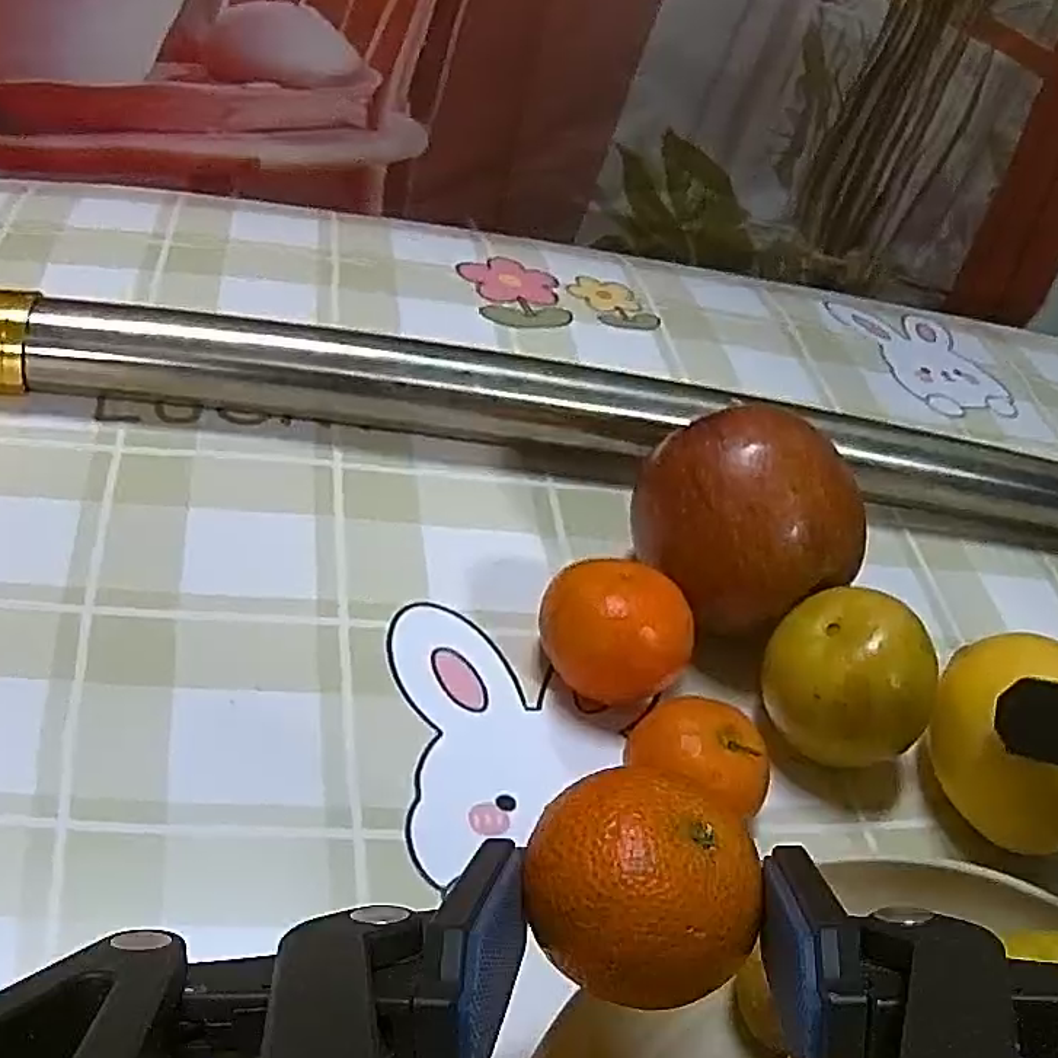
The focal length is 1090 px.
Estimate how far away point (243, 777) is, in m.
0.227
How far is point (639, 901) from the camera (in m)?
0.136
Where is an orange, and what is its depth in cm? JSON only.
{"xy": [643, 878], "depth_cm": 13.7}
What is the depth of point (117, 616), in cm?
24.3
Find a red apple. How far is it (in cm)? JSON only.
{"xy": [748, 504], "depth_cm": 27.3}
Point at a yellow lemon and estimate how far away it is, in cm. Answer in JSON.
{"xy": [1023, 806], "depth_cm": 26.1}
